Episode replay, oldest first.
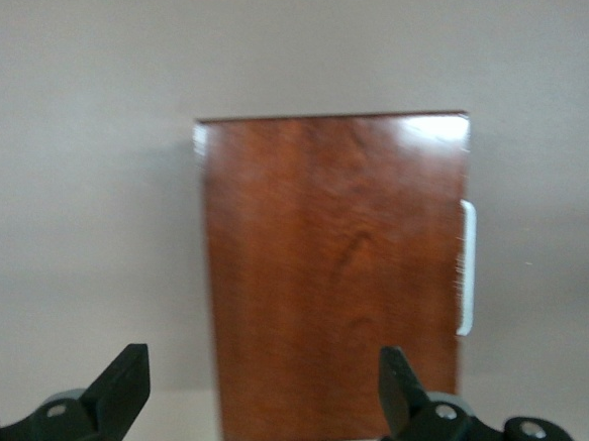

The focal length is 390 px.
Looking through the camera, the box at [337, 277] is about 15.5 inches away.
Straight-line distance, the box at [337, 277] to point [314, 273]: 0.9 inches.
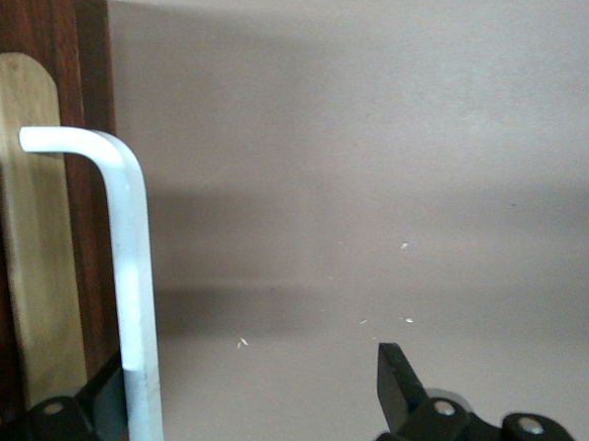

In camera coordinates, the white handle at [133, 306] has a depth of 4.9 inches.
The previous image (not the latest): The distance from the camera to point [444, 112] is 14.8 inches.
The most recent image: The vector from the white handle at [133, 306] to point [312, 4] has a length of 8.4 inches.
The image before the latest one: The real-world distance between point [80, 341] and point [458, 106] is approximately 27.2 inches.
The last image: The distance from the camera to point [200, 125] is 10.3 inches.
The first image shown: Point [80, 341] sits 24.3 inches from the camera.
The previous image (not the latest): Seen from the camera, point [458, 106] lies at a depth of 22.8 inches.
